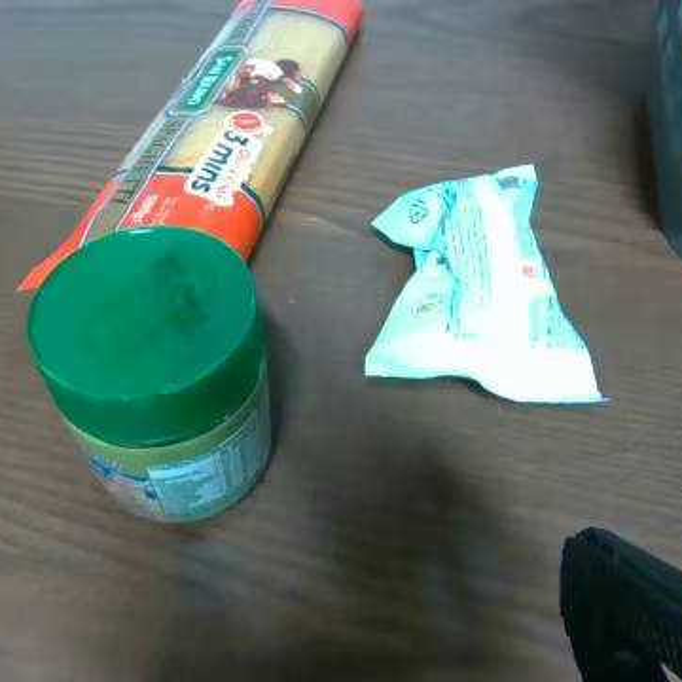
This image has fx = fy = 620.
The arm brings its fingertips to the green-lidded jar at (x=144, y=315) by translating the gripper 1 in left, 0 in up and 3 in forward.
